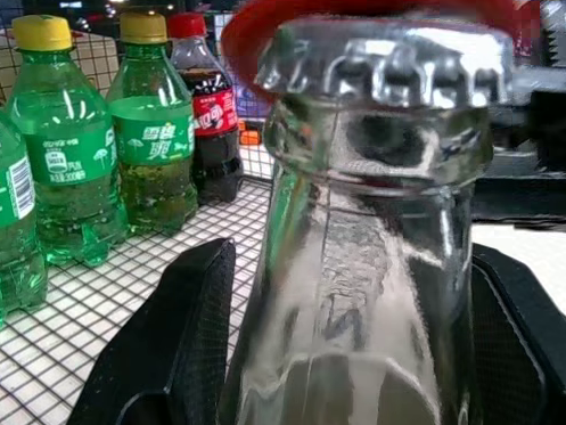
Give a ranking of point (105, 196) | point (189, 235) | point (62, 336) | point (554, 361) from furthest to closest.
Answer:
point (189, 235) → point (105, 196) → point (62, 336) → point (554, 361)

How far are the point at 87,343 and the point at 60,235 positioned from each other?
8.8 centimetres

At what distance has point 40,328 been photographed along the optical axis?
10.58 inches

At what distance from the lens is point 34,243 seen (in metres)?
0.268

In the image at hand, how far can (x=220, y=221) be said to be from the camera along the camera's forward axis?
39.6cm

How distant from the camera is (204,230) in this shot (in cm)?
38.2

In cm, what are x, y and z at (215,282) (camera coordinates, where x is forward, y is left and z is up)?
(8.5, 1.3, -1.3)

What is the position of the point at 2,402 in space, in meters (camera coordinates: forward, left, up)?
(0.219, 0.137, -0.094)

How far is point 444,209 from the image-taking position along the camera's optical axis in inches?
2.75

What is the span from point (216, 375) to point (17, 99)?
0.850 ft

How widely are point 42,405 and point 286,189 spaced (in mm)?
209

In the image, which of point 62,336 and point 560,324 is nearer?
point 560,324

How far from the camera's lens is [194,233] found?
0.378 m

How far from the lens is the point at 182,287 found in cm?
7.8

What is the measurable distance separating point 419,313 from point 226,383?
0.037 m

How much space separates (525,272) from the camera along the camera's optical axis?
7.7 cm

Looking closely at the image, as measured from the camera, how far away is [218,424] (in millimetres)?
82

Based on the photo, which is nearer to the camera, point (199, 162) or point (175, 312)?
point (175, 312)

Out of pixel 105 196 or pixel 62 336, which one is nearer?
pixel 62 336

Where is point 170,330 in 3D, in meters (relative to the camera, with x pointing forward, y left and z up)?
(0.069, 0.017, -0.018)

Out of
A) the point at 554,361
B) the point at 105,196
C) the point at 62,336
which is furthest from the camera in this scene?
the point at 105,196

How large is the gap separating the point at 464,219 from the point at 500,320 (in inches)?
0.67

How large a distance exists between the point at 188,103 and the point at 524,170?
0.900 ft
